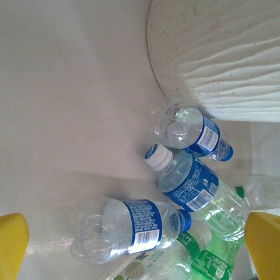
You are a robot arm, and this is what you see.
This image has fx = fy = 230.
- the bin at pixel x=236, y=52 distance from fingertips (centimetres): 18.4
